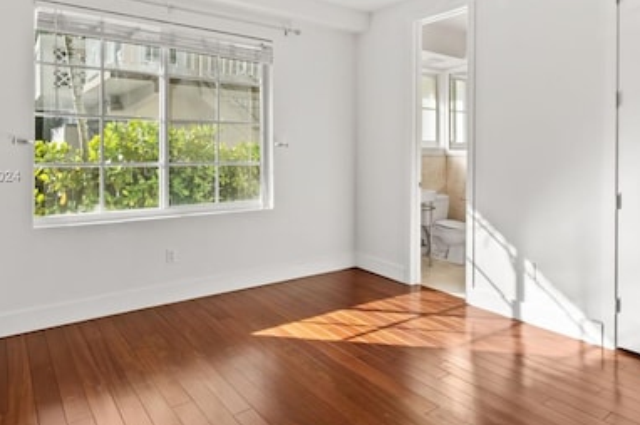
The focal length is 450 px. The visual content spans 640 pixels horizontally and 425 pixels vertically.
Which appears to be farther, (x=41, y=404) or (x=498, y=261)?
(x=498, y=261)

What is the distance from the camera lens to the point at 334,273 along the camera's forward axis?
477cm

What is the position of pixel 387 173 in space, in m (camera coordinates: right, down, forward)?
(0.70, -0.41, 4.52)

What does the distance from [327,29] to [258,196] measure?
1870 mm

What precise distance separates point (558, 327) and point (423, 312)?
97 centimetres

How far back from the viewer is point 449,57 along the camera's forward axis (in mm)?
5298

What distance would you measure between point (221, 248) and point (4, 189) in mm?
1667

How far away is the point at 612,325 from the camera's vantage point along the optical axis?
9.41ft

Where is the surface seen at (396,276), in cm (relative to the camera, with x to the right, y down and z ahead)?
(77, 62, 447)

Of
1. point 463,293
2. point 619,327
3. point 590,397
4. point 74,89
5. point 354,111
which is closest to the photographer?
point 590,397

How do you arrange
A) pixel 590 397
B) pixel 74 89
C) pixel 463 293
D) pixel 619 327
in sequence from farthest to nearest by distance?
pixel 463 293 > pixel 74 89 > pixel 619 327 > pixel 590 397

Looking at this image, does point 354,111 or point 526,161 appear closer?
point 526,161

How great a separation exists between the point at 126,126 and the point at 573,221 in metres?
3.44

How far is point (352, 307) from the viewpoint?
148 inches

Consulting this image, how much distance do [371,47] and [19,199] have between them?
3.38m

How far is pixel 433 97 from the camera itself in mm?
5974

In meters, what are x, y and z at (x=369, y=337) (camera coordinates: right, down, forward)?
(0.35, 0.84, 3.15)

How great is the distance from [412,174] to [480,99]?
0.99m

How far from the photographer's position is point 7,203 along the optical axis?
3.16 m

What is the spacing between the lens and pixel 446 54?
5.24 m

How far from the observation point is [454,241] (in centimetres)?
519

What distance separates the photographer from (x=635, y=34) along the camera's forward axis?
2.59m

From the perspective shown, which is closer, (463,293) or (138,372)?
(138,372)
